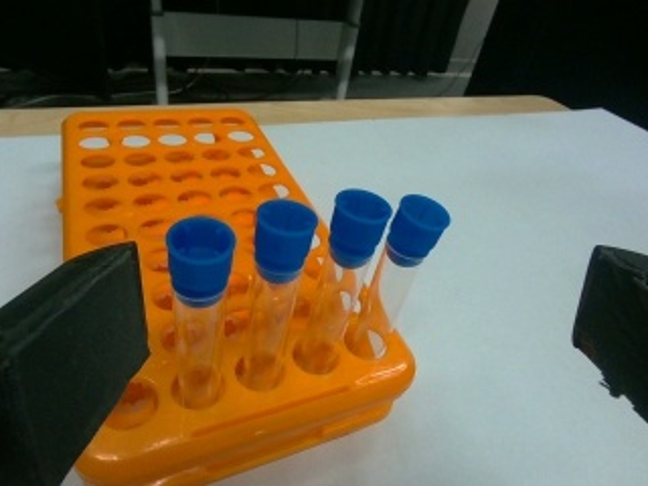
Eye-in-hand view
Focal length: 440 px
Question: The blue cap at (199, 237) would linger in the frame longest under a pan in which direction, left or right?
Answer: Left

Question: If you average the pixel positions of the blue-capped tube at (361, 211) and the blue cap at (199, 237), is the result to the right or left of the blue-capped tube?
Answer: Left

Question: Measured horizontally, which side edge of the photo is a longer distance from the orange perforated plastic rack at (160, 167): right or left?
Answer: Right

